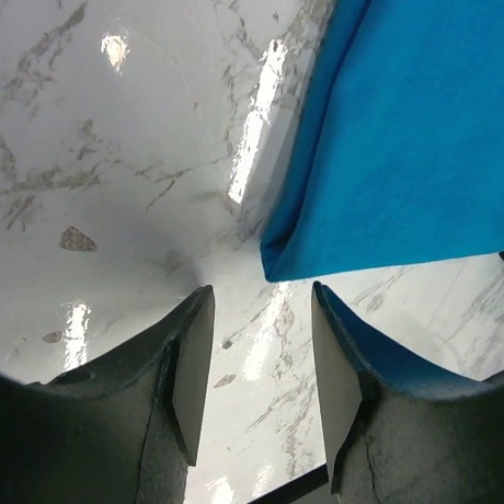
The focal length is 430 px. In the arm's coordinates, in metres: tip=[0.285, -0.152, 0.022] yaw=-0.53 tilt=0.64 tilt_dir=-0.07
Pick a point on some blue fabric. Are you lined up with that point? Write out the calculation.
Blue fabric: at (454, 121)
Spot straight below the gripper: (237, 274)
Offset right in the picture ≈ 0.090 m
Offset up in the picture ≈ 0.045 m
Picture right, in the arm's axes = (cos(yaw), sin(yaw)) = (cos(-0.53), sin(-0.53)) = (0.863, -0.506)
Picture up, in the arm's axes = (-sin(yaw), cos(yaw)) = (0.506, 0.863)
Move = offset right × picture right + offset up × picture up = 0.090 × (0.863, -0.506) + 0.045 × (0.506, 0.863) = (0.100, -0.007) m
New position = tip + move = (0.285, -0.152) + (0.100, -0.007) = (0.385, -0.159) m
Distance to move = √(0.100² + (-0.007)²) = 0.100 m
Lined up (within 0.02 m)? 0.100 ≥ 0.02, so no
